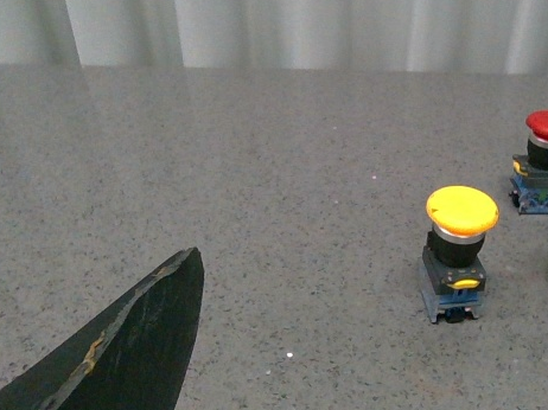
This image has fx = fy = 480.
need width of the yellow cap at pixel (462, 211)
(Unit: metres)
0.037 metres

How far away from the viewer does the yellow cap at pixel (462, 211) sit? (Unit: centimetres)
25.4 centimetres

